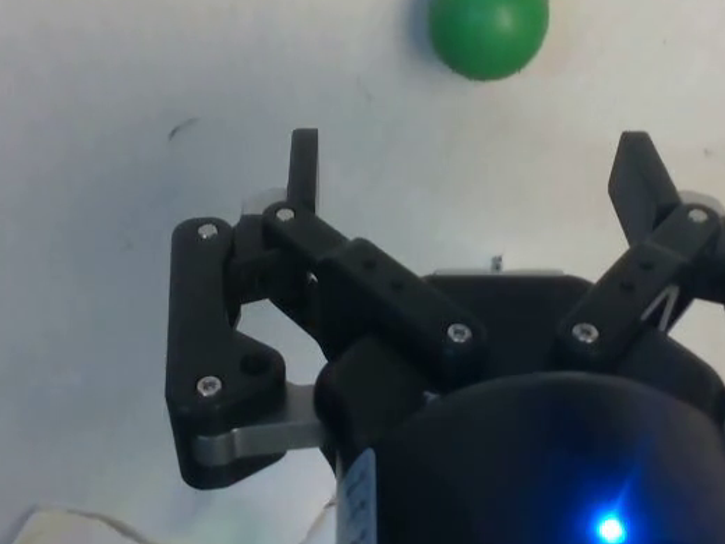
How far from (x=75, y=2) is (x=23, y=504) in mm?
331

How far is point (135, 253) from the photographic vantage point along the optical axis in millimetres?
398

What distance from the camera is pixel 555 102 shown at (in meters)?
0.350

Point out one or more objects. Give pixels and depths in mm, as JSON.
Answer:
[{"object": "ball", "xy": [488, 13], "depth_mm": 285}]

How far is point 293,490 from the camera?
0.518 meters

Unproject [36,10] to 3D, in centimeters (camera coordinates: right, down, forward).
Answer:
(-12.3, -9.9, 32.2)

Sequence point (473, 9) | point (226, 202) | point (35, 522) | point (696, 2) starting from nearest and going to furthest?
point (473, 9)
point (696, 2)
point (226, 202)
point (35, 522)

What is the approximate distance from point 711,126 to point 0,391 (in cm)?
37.6

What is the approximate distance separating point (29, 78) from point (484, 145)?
18.7 cm

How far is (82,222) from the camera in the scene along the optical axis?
15.21 inches

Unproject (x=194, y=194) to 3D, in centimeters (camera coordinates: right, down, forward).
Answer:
(-7.5, -3.4, 37.7)

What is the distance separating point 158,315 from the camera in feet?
1.392

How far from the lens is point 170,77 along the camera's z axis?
0.340 m

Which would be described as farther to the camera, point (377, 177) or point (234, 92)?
point (377, 177)

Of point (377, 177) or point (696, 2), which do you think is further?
point (377, 177)

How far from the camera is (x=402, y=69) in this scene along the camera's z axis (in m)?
0.339

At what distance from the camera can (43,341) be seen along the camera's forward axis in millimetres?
435

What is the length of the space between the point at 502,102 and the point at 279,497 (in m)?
0.291
